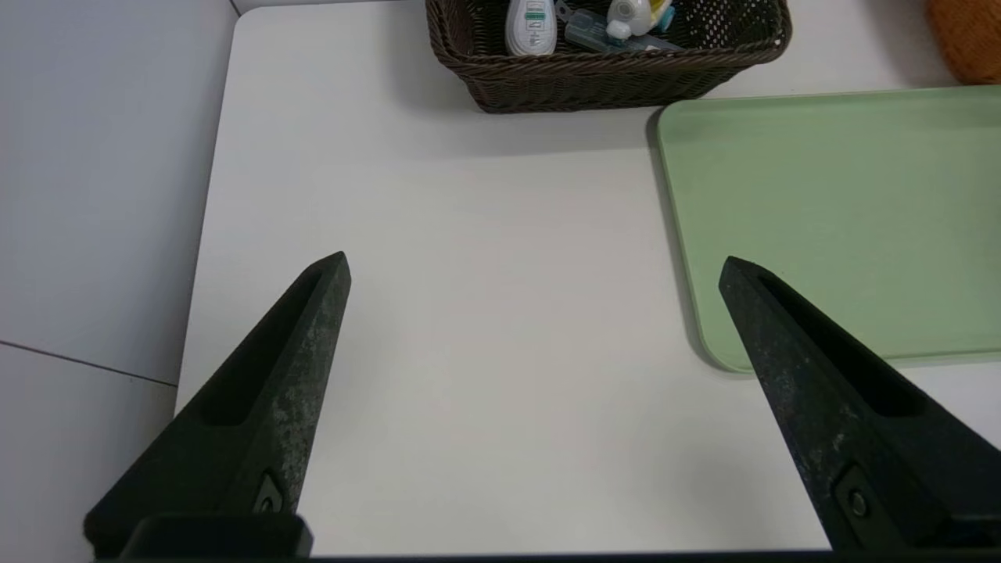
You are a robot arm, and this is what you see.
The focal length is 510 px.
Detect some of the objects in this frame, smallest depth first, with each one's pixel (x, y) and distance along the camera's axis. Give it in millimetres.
1. green tray: [883, 210], 458 mm
2. brown wicker basket: [719, 39], 479 mm

